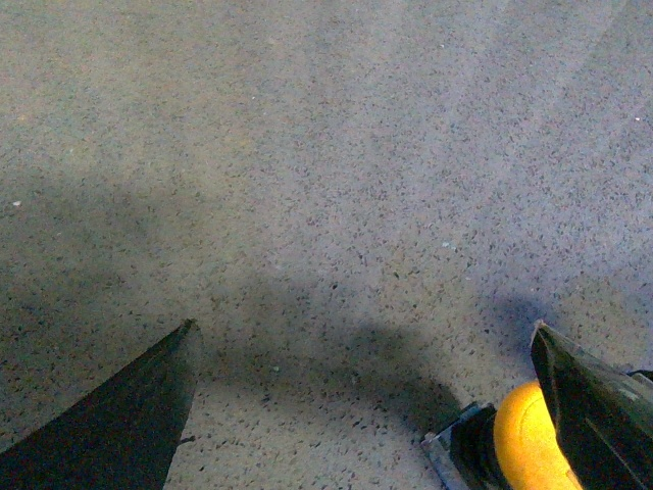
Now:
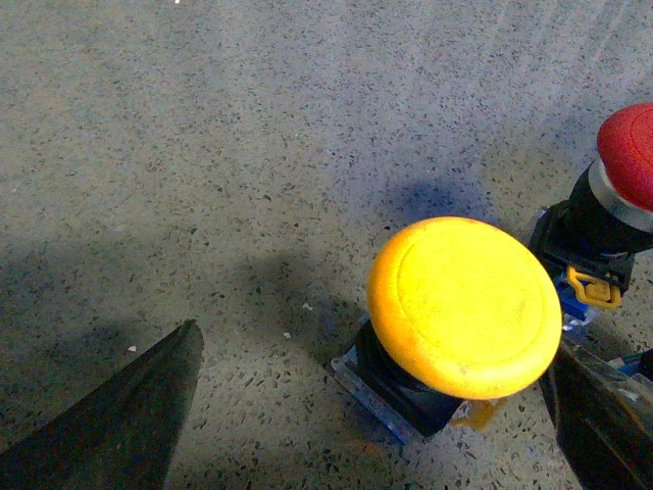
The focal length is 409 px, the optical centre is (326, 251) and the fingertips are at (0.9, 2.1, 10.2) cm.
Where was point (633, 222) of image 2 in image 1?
out of view
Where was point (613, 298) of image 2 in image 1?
out of view
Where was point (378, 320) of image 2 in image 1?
[502, 447]
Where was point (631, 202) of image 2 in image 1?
out of view
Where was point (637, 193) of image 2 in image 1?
out of view
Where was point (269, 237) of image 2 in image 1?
[392, 310]
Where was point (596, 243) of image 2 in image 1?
out of view
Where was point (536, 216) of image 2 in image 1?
[617, 360]
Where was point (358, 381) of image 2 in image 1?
[445, 457]
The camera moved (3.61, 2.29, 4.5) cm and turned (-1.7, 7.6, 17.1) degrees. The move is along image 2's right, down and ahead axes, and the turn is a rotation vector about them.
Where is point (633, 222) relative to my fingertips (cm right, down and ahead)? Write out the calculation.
Same point in image 1: out of view, so can't triangulate
Estimated depth ≈ 10.9 cm
Right of the camera = (x - centre x) × depth / focal length = (633 - 326) × 10.9 / 409 = 8.2 cm
Down from the camera = (y - centre y) × depth / focal length = (222 - 251) × 10.9 / 409 = -0.8 cm
From the fingertips = (right, down, depth) - fingertips = (8.2, -0.8, 10.9) - (0.9, 2.1, 10.2) = (7.3, -2.9, 0.7) cm
If I closed now, would that point be between the fingertips? no
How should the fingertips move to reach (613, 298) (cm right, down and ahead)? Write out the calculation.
Same point in image 1: out of view, so can't triangulate
Estimated depth ≈ 12.2 cm
Right of the camera = (x - centre x) × depth / focal length = (613 - 326) × 12.2 / 409 = 8.6 cm
Down from the camera = (y - centre y) × depth / focal length = (298 - 251) × 12.2 / 409 = 1.4 cm
From the fingertips = (right, down, depth) - fingertips = (8.6, 1.4, 12.2) - (0.9, 2.1, 10.2) = (7.7, -0.7, 2.0) cm
If I closed now, would that point be between the fingertips? no
